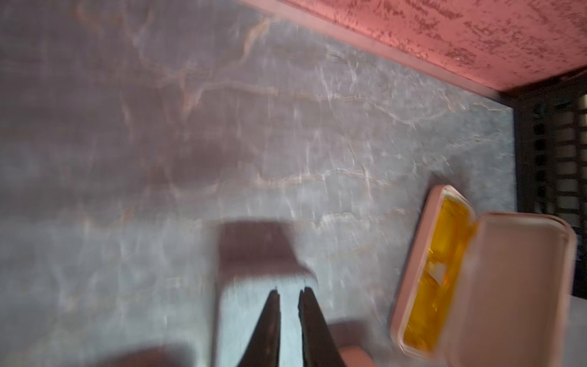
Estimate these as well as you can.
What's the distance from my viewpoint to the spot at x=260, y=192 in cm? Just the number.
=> 16.6
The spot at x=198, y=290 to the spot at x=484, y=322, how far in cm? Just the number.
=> 27.4
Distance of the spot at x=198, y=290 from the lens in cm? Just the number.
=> 14.5
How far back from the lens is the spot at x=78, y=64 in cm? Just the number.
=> 12.9
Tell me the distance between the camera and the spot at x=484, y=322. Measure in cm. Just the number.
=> 20.7
